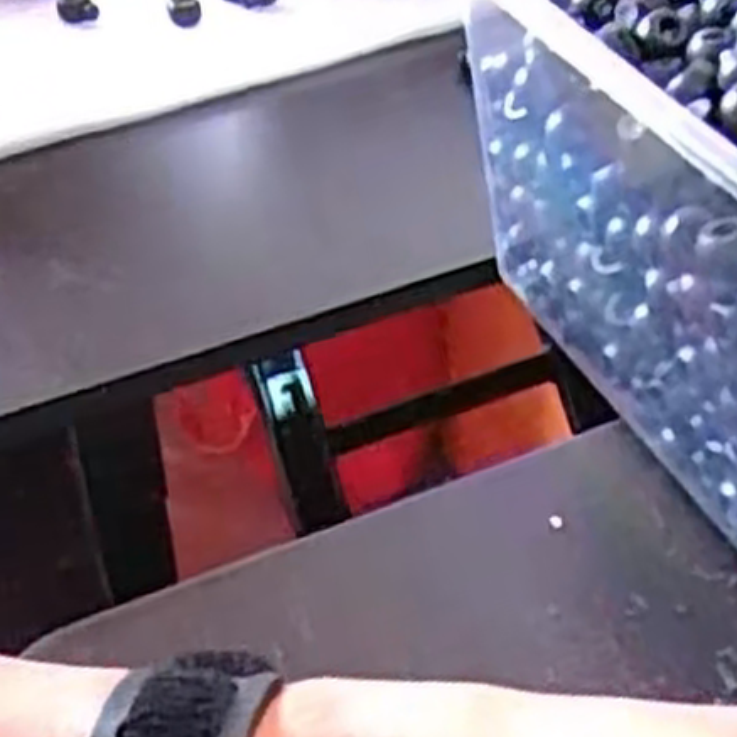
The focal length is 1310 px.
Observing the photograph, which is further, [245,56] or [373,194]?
[245,56]

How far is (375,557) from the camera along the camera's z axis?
1.382 feet

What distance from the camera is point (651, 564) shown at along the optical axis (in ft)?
1.345

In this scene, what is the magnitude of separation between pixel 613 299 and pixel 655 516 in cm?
6.9

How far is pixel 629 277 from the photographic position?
0.405 m

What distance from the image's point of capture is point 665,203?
36.8 centimetres

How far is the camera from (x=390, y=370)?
2.649 ft

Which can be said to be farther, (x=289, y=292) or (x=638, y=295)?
(x=289, y=292)

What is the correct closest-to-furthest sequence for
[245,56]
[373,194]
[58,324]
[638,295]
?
[638,295]
[58,324]
[373,194]
[245,56]

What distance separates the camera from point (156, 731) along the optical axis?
0.936 feet

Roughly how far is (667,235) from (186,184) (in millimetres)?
253

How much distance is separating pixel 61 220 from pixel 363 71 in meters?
0.179

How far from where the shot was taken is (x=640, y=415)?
437 millimetres

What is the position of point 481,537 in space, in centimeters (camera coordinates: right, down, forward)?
(3.5, 5.1, 41.9)

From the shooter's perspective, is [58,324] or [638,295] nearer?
[638,295]

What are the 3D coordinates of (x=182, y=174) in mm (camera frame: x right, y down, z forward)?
(-81, -85, 564)

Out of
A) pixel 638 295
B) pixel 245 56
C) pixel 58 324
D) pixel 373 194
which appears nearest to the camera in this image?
pixel 638 295

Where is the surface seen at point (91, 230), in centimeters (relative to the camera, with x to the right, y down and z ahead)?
(-11.4, -5.7, 53.8)

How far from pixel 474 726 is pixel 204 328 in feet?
0.799

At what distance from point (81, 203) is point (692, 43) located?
268 millimetres

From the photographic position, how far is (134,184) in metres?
0.558

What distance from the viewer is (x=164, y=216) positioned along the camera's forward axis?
21.39 inches

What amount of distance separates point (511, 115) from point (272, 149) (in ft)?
0.566
